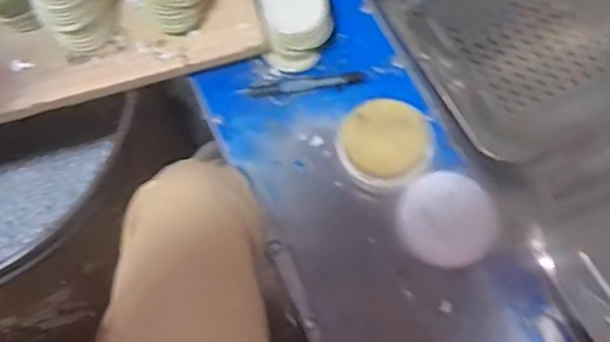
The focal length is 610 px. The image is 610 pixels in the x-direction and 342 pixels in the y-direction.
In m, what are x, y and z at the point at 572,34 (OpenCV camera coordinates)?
(0.315, -0.161, 0.723)

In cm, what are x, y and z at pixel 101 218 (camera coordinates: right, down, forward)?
(-24.7, 5.8, 74.5)

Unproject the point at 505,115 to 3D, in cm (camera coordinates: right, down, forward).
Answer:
(22.5, -6.3, 68.9)

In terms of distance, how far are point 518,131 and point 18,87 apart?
568 mm

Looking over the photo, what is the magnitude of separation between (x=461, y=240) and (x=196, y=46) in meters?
0.374

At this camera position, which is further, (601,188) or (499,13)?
(499,13)

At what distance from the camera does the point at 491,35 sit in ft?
2.360

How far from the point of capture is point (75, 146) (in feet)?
3.895

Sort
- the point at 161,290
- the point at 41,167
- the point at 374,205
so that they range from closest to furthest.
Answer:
1. the point at 161,290
2. the point at 374,205
3. the point at 41,167

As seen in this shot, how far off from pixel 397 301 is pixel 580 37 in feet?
1.250

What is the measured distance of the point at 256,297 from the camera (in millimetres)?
615

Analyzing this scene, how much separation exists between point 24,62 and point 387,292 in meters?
0.486

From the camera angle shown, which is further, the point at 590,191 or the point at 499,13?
the point at 499,13

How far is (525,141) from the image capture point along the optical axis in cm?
67.6

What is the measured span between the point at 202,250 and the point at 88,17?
0.282m

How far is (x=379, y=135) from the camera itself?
2.223 ft

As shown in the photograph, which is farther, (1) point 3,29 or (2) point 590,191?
(1) point 3,29

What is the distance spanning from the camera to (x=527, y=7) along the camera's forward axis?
73.1 centimetres

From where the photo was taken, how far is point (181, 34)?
0.714m

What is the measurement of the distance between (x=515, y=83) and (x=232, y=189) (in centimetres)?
34.4

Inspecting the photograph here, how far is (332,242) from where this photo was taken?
0.670 metres

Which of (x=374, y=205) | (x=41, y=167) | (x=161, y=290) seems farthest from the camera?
(x=41, y=167)

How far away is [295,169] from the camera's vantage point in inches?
27.70
